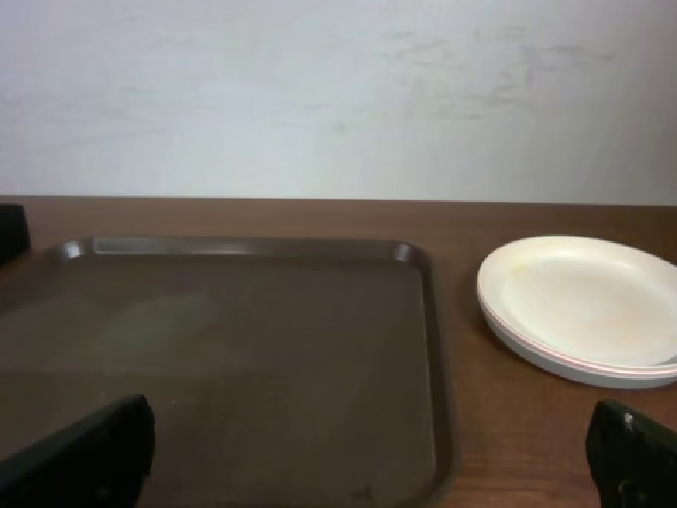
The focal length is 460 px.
left or right to line up w/ the tray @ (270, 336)?
A. left
B. right
A
How far away along the pointing direction is the tray from the gripper fingertips?
A. 8.1 cm
B. 11.7 cm
C. 16.8 cm
D. 24.1 cm
D
